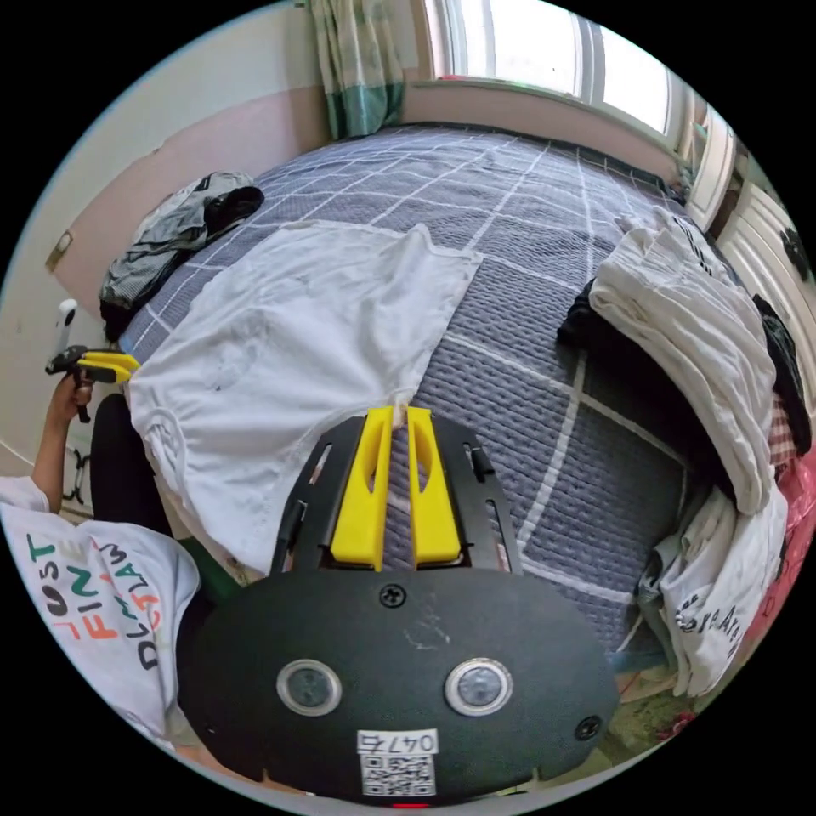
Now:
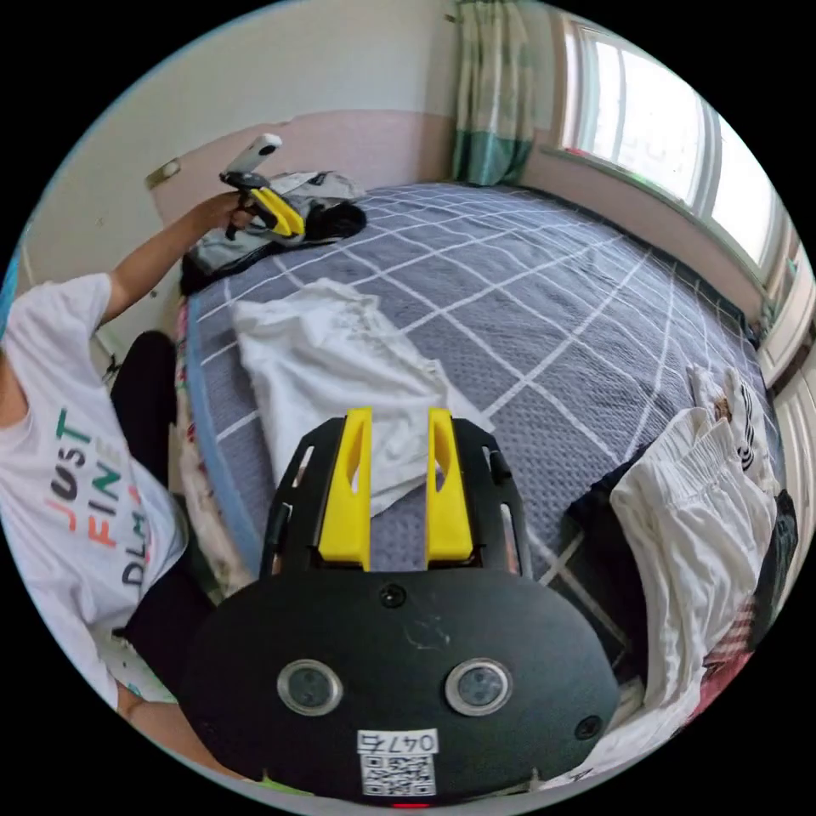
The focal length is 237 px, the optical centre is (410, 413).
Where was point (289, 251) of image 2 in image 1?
[197, 251]
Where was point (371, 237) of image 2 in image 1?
[273, 205]
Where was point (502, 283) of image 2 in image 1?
[412, 194]
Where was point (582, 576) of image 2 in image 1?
[604, 398]
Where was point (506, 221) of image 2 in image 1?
[398, 152]
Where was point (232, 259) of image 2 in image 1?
[146, 283]
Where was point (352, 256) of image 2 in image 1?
[259, 226]
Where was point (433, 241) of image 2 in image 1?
[334, 186]
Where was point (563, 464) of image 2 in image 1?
[531, 304]
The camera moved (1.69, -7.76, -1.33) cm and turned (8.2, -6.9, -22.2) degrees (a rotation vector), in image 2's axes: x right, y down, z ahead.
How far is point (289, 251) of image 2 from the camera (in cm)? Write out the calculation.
In image 1: (197, 251)
Lens distortion: too large to triangulate
Depth ≈ 48.9 cm
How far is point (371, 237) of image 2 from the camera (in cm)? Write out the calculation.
In image 1: (273, 205)
Lens distortion: too large to triangulate
Depth ≈ 49.8 cm
